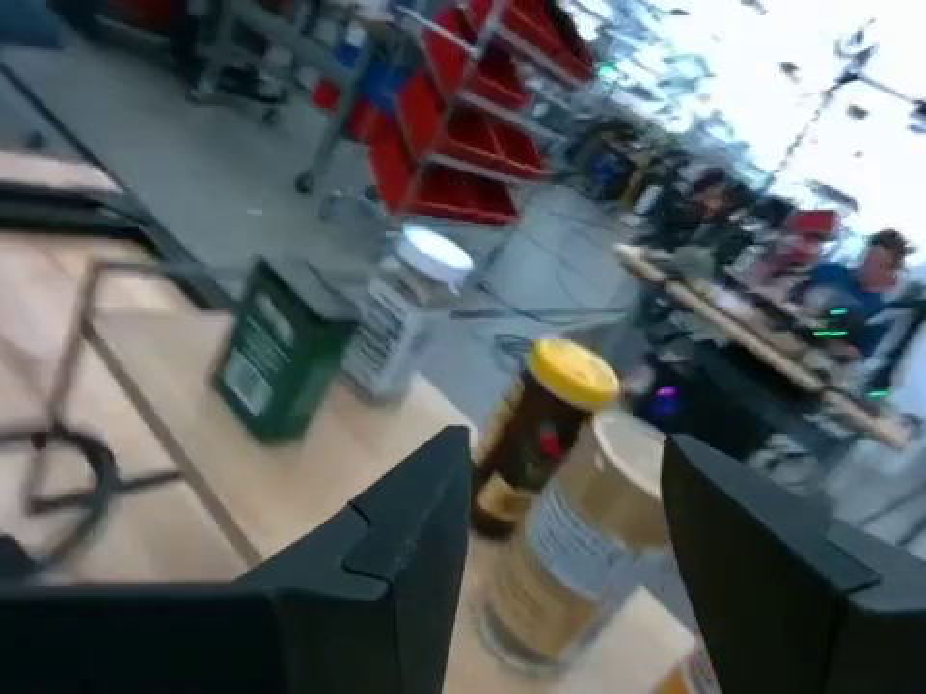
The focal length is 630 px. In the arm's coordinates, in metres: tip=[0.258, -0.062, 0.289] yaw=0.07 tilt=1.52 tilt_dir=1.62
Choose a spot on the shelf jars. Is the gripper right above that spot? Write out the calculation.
Shelf jars: at (539, 434)
Spot straight below the gripper: below the image
Error right in the image ~ 0.047 m
Error up in the image ~ 0.179 m
Image right, in the arm's axes = (cos(yaw), sin(yaw)) = (cos(0.07), sin(0.07)) = (0.998, 0.070)
Image up, in the arm's axes = (-sin(yaw), cos(yaw)) = (-0.070, 0.998)
Move = error right * image right + error up * image up = 0.047 * (0.998, 0.070) + 0.179 * (-0.070, 0.998) = (0.034, 0.182) m
Target = tip + move = (0.258, -0.062) + (0.034, 0.182) = (0.292, 0.120) m
Length of the move = sqrt(0.034**2 + 0.182**2) = 0.185 m
Lined up (within 0.02 m)? 0.185 >= 0.02, so no
